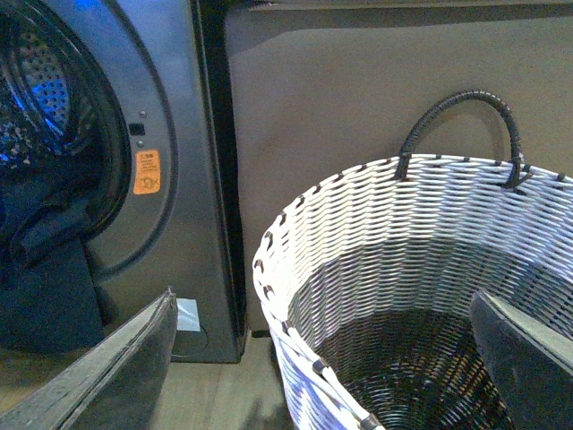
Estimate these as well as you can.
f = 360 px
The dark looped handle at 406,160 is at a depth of 42 centimetres.
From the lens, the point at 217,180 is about 47 centimetres away.
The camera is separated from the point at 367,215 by 43 centimetres.
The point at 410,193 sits 44 centimetres from the camera.
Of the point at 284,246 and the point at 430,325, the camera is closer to the point at 284,246.
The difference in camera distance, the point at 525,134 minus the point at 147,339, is 34 centimetres.
